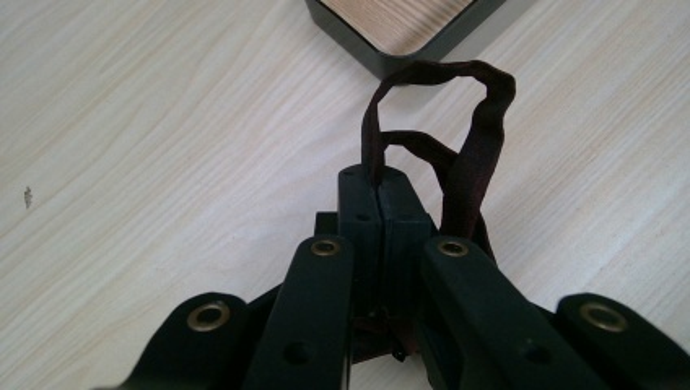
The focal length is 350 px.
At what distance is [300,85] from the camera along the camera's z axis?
0.226 meters

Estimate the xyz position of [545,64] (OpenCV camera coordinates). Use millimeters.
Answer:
(117, -76, 204)

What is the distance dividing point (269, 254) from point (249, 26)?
6.23 inches

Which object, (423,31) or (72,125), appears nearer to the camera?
(423,31)

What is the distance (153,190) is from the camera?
0.225 m

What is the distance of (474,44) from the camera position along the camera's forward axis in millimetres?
214

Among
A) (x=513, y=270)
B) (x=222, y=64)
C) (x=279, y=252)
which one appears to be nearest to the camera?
(x=513, y=270)

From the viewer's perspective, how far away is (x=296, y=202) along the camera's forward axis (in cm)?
20.8

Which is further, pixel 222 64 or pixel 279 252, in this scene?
pixel 222 64

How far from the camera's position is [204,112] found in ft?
0.764

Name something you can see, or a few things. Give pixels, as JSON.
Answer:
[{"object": "dark strap", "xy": [479, 155]}]

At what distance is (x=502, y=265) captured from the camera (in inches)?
7.15

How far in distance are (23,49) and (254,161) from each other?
0.729ft

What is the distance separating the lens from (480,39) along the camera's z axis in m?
0.214

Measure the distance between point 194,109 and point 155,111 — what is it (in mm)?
29

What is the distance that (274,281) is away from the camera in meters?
0.198

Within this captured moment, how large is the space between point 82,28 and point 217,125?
5.94 inches

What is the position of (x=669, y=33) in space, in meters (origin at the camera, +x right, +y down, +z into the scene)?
(0.181, -0.091, 0.197)
